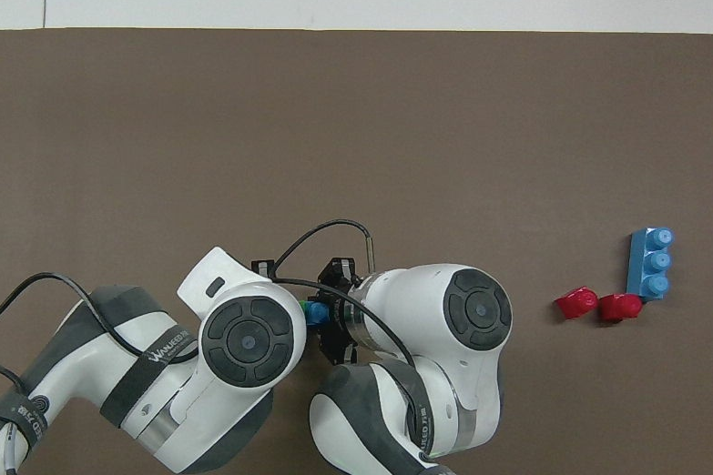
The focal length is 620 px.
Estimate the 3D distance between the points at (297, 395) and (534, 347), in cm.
32.9
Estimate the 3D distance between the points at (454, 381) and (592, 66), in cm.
59.9
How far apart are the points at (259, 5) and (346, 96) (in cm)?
18.5
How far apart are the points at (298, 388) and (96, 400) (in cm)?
37.2
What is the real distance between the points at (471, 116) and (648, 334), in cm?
38.6
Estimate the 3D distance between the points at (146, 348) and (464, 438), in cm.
28.9
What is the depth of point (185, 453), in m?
0.497
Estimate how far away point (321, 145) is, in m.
0.885
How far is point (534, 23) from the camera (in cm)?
90.4
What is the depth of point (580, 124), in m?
0.886
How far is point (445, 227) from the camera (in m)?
0.873
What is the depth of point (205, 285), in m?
0.606
